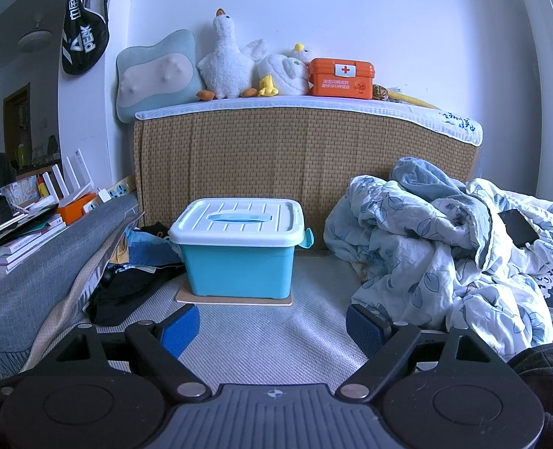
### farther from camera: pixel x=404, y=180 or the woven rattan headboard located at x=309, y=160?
the woven rattan headboard located at x=309, y=160

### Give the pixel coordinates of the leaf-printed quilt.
x=438, y=242

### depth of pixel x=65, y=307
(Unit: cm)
41.6 centimetres

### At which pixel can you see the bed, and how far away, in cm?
x=272, y=338, 45.9 centimetres

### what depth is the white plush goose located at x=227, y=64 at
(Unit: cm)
73.6 centimetres

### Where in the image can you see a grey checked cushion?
not in the image

